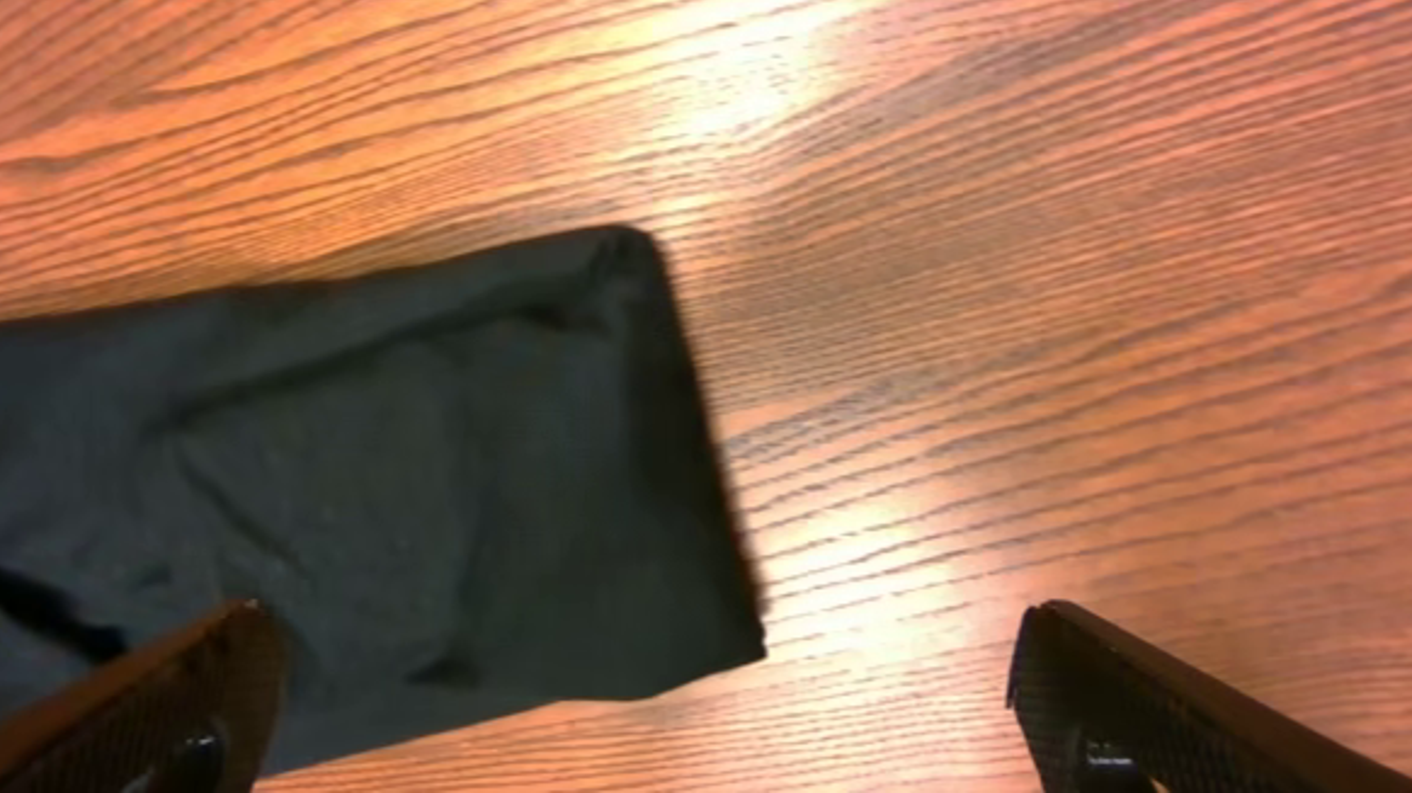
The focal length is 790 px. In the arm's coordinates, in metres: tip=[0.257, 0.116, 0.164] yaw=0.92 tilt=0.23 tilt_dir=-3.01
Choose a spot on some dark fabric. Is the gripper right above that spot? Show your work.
Dark fabric: at (396, 449)
Going straight down, the gripper lands at: (734, 320)
Gap right in the image ≈ -0.123 m
Gap up in the image ≈ -0.053 m
Image right, in the arm's axes = (cos(yaw), sin(yaw)) = (cos(0.92), sin(0.92)) = (0.606, 0.796)
Image up, in the arm's axes = (-sin(yaw), cos(yaw)) = (-0.796, 0.606)
Move = gap right × image right + gap up × image up = -0.123 × (0.606, 0.796) + (-0.053) × (-0.796, 0.606) = (-0.032, -0.130) m
Target = tip + move = (0.257, 0.116) + (-0.032, -0.130) = (0.225, -0.014) m
Distance to move = √((-0.032)² + (-0.130)²) = 0.134 m
Lined up (within 0.02 m)? 0.134 ≥ 0.02, so no
